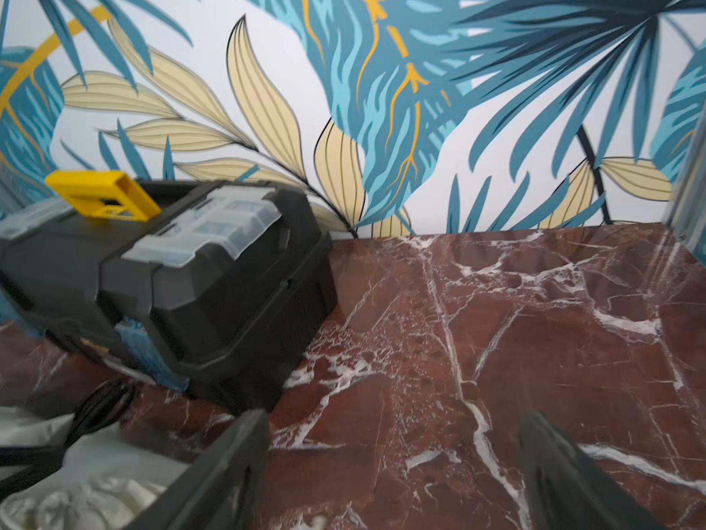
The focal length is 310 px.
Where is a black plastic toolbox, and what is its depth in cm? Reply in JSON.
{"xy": [214, 324], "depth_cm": 26.1}
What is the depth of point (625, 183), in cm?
49.8
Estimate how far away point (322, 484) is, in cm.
28.4
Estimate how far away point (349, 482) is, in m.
0.28
